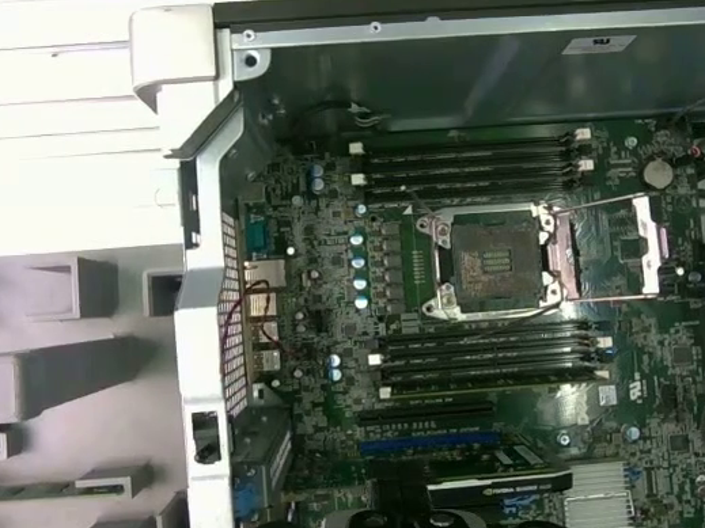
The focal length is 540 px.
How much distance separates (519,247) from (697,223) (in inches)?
4.96

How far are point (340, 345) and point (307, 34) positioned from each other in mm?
202

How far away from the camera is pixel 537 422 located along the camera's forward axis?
1.151ft

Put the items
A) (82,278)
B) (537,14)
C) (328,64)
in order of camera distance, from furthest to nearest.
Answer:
(82,278) > (328,64) > (537,14)

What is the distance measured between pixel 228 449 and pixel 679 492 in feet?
1.03

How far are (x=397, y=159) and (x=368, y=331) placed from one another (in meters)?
0.12

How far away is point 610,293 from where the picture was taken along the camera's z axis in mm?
356

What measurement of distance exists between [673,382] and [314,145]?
0.29 metres

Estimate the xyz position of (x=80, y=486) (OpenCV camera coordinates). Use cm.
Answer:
(-17.4, 14.3, 34.2)

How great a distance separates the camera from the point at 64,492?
0.35 metres

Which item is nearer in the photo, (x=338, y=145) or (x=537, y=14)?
(x=537, y=14)

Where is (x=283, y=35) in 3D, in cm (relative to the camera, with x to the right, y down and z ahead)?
(-2.7, -9.0, 21.4)

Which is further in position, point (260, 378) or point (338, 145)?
point (338, 145)

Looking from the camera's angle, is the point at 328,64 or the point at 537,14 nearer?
the point at 537,14

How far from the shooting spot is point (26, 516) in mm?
359

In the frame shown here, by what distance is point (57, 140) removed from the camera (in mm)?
384

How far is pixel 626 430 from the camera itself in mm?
345

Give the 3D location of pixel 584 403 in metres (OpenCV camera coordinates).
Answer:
(0.155, 0.094, 0.351)

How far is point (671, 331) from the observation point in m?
0.35

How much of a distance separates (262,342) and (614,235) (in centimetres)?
24.5

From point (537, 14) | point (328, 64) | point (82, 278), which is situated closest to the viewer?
point (537, 14)

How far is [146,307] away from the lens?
33.4cm

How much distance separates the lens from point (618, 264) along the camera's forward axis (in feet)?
1.17
